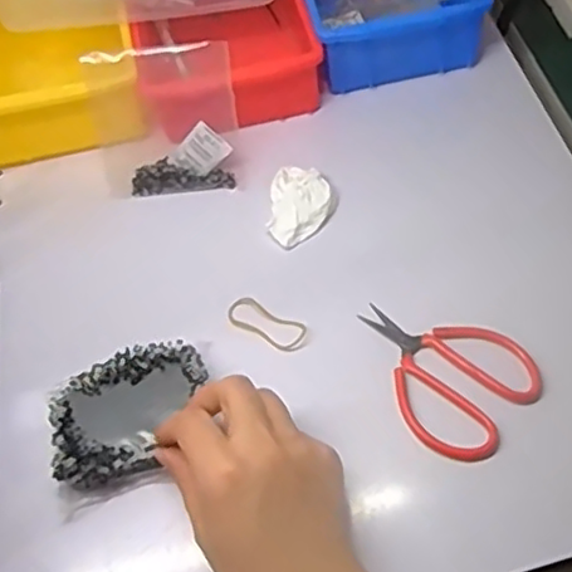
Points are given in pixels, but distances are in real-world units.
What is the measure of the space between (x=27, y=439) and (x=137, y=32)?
30.8 cm

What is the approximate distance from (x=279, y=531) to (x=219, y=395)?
0.273 ft

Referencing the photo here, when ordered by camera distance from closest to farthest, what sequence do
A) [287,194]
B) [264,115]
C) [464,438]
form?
[464,438] → [287,194] → [264,115]

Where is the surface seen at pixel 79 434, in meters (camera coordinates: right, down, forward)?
(-0.115, 0.083, 0.446)

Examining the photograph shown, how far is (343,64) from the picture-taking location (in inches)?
22.68

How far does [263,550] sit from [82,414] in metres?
0.15

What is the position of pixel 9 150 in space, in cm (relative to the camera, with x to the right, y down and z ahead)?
(-19.9, -9.9, 57.3)

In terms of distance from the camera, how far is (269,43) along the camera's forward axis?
64.2 cm

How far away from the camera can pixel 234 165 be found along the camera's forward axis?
22.49 inches

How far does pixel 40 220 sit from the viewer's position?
0.58 meters

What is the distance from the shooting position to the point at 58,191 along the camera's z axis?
1.921 ft

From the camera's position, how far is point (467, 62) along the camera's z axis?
0.60 m

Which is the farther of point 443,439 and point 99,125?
point 99,125

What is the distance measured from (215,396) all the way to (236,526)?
75 mm

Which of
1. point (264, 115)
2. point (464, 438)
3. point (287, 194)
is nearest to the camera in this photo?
point (464, 438)

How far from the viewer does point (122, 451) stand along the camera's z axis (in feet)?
1.44

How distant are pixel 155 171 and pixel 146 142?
4.5 cm

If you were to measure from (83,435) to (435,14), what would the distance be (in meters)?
0.37

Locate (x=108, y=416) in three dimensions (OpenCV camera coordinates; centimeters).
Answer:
(-10.1, 7.5, 45.2)

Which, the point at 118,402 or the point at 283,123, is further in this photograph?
the point at 283,123

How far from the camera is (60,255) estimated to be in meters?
0.56

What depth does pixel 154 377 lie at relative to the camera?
0.46 metres
